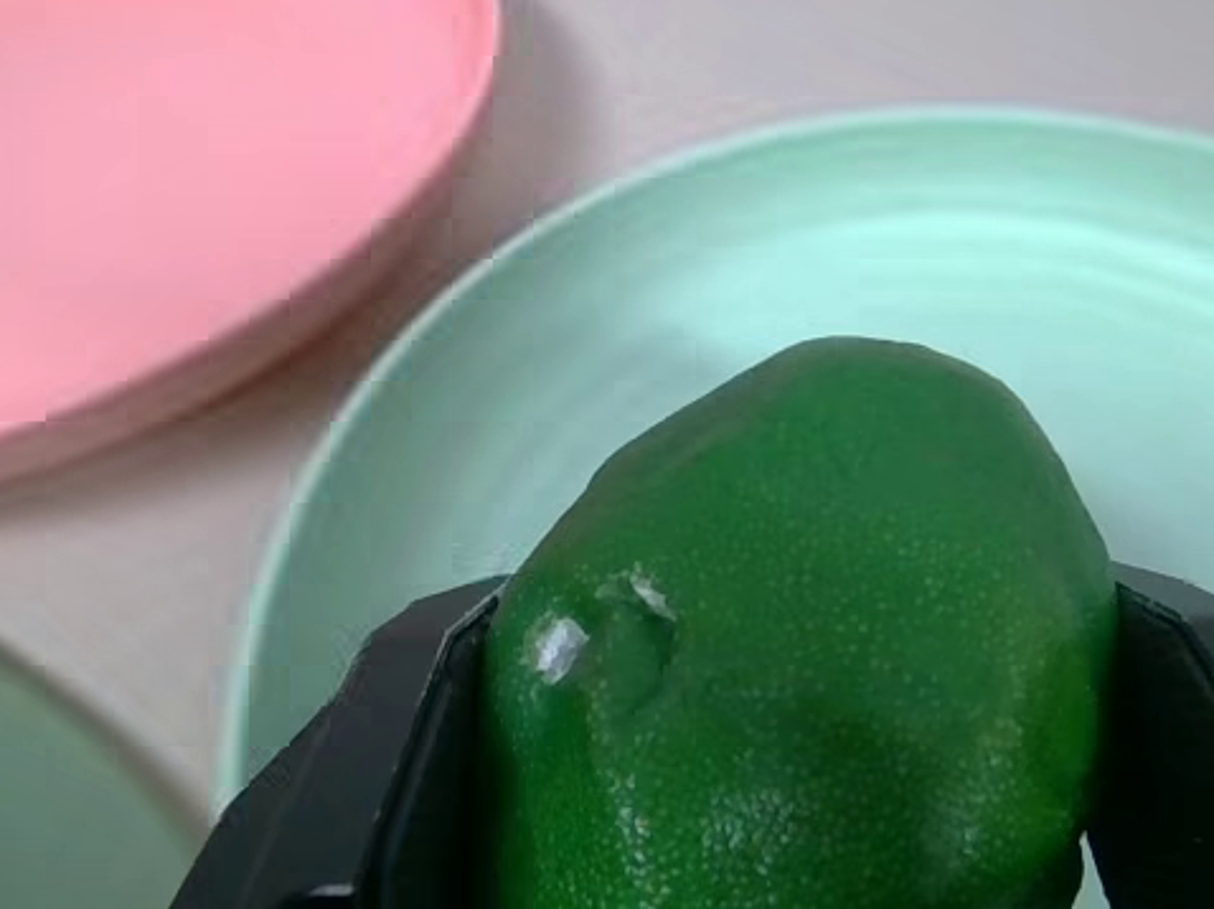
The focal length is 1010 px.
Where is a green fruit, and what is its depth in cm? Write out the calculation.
Position in the image: (801, 656)
Endpoints: (484, 721), (1089, 761)
Size in the image = √((1089 − 484)² + (761 − 721)²) = 606 px
True size ≈ 4.5 cm
Depth = focal length × true size / size in the image = 1010 × 4.5 / 606 = 7.5 cm
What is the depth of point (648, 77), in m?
0.208
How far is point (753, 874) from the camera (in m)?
0.064
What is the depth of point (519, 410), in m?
0.148
